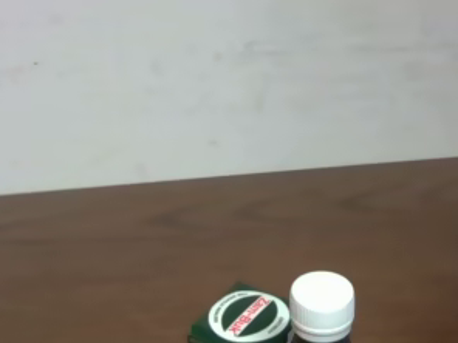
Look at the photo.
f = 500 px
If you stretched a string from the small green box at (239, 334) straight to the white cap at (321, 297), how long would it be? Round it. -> 0.12 m
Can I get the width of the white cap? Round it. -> 0.03 m
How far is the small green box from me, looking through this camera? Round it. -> 0.33 m
